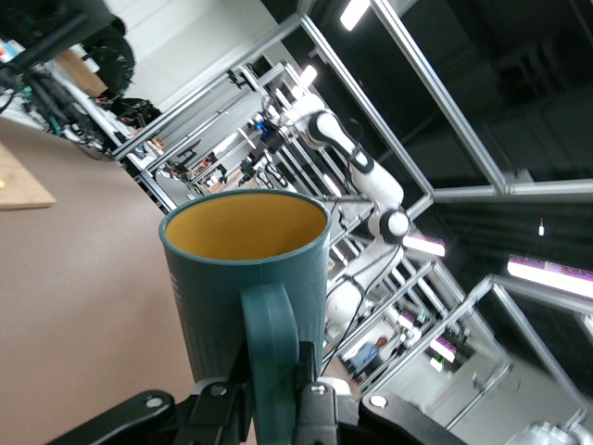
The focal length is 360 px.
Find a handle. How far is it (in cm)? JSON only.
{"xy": [271, 324], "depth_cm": 12.7}
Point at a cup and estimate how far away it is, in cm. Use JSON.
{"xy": [247, 252], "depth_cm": 21.5}
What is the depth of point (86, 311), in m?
0.60
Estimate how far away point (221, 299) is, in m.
0.14
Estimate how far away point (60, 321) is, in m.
0.53
